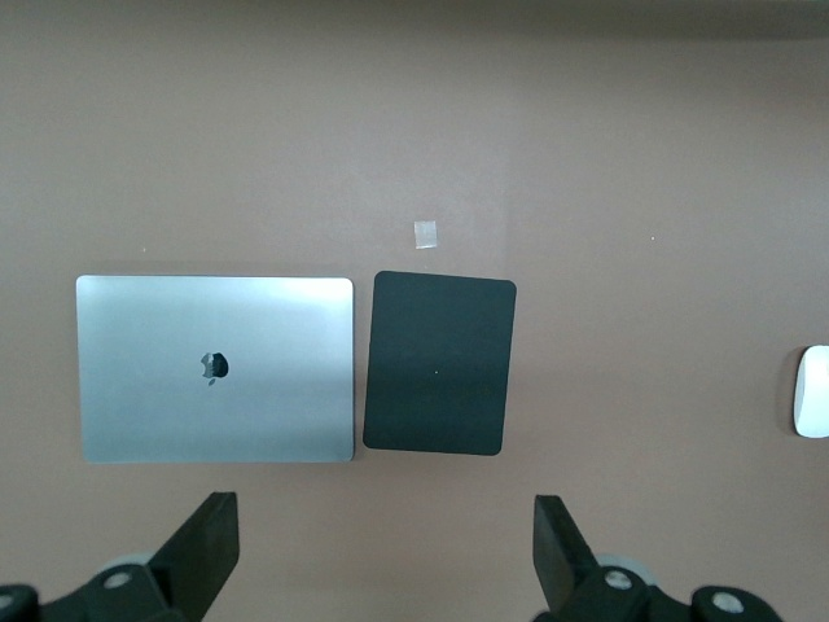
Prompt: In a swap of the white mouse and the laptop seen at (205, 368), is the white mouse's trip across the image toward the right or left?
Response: Left.

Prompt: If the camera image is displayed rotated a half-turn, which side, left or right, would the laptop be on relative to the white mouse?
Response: Right.

